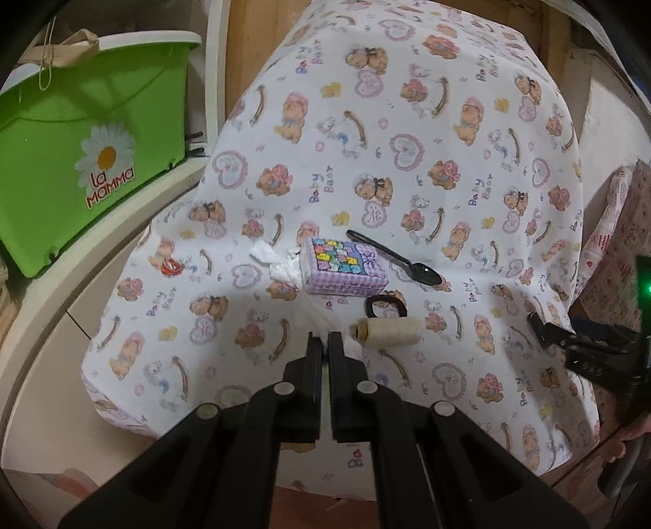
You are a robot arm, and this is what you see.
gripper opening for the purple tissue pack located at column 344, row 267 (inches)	3
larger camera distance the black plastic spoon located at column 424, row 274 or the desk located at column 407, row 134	black plastic spoon
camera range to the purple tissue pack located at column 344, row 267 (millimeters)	212
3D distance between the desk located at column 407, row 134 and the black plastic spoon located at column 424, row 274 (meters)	0.15
